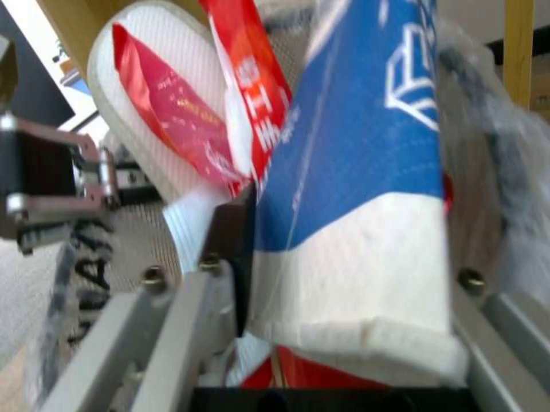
farthest of the point at (130, 152) and the point at (57, 316) = point at (130, 152)
distance between the point at (57, 316) and the point at (19, 194) (centimetres) = 5
nearer item, the point at (150, 54) vs the point at (13, 229) = point at (13, 229)
the point at (59, 141) distance from viewpoint (centimetres) = 15
viewer distance to the point at (123, 191) (centimetres) = 19
the point at (19, 194) depth estimate (centimetres) = 13
the point at (59, 141) ↔ the point at (130, 152) distance (centimetres) = 4
